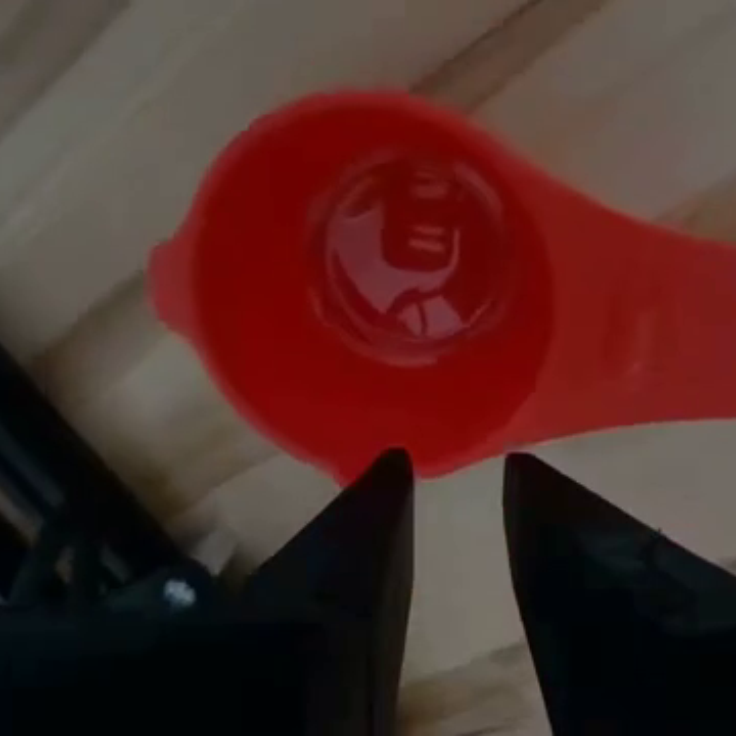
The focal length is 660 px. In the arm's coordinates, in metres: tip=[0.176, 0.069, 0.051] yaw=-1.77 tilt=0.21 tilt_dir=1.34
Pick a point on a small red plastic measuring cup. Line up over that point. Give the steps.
Small red plastic measuring cup: pixel (426, 307)
Where the gripper would land: (505, 359)
Gap right in the image ≈ -0.019 m
Gap up in the image ≈ 0.015 m
Image right, in the arm's axes = (cos(yaw), sin(yaw)) = (cos(-1.77), sin(-1.77)) = (-0.198, -0.980)
Image up, in the arm's axes = (-sin(yaw), cos(yaw)) = (0.980, -0.198)
Move = gap right · image right + gap up · image up = -0.019 · (-0.198, -0.980) + 0.015 · (0.980, -0.198) = (0.018, 0.016) m
New position = tip + move = (0.176, 0.069) + (0.018, 0.016) = (0.194, 0.085) m
Distance to move = √(0.018² + 0.016²) = 0.024 m
Lined up to begin with (within 0.02 m)? 0.024 ≥ 0.02, so no
